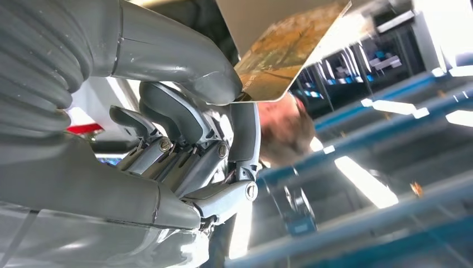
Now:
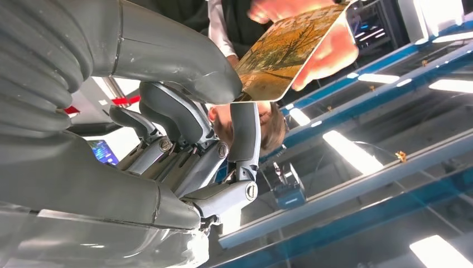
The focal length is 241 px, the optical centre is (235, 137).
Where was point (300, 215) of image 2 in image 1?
[310, 243]
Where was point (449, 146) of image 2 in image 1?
[469, 181]
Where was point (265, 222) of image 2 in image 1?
[274, 248]
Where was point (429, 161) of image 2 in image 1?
[446, 195]
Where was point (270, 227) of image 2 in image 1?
[278, 254]
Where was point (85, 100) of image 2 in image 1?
[109, 120]
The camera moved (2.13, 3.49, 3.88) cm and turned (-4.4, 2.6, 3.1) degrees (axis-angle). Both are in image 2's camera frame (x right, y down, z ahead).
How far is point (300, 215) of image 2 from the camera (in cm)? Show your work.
Same point in image 1: (310, 243)
Lens distortion: small
Without the rotation = (310, 243) rotated by (4.4, -2.6, -3.1) degrees = (301, 217)
Disparity in y = 217 - 215 = 2 px, too small to triangulate
Depth by eye ~ 235.0 cm
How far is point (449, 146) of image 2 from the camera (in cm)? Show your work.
Same point in image 1: (469, 181)
Lens distortion: small
Without the rotation = (469, 181) rotated by (4.4, -2.6, -3.1) degrees = (448, 149)
Disparity in y = 149 - 146 = 3 px, too small to triangulate
Depth by eye ~ 207.0 cm
